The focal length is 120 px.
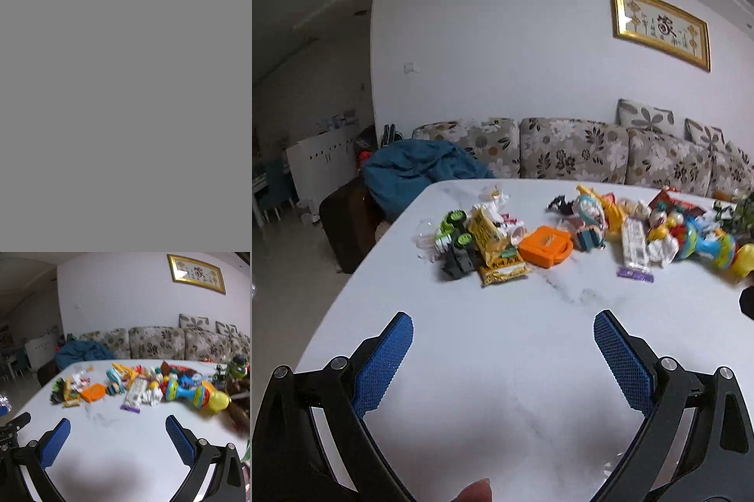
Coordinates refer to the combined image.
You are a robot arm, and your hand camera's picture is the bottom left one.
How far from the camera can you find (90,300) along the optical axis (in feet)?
5.148

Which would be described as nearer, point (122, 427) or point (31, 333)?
point (122, 427)

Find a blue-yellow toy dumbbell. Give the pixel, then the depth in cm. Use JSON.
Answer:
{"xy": [193, 394], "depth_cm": 28.7}

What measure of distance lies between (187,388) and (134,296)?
1680mm

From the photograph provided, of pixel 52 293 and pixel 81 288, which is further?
pixel 52 293

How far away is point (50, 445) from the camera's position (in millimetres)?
64

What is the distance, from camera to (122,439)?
23.9 centimetres

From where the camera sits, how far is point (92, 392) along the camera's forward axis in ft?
1.235

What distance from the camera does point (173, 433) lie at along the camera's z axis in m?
0.092

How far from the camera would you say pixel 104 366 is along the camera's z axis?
0.623m

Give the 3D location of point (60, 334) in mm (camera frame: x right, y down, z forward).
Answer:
(-1861, -1273, 2955)

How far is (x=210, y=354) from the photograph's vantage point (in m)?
1.403

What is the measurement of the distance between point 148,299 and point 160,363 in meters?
1.373

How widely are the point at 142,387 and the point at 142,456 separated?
0.210 metres

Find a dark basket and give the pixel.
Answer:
(247,405)

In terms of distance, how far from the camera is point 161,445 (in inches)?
8.35

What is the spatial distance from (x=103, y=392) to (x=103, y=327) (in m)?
1.582

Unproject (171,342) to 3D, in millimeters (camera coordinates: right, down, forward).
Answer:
(623, -474, 1478)

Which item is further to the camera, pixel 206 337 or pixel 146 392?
pixel 206 337
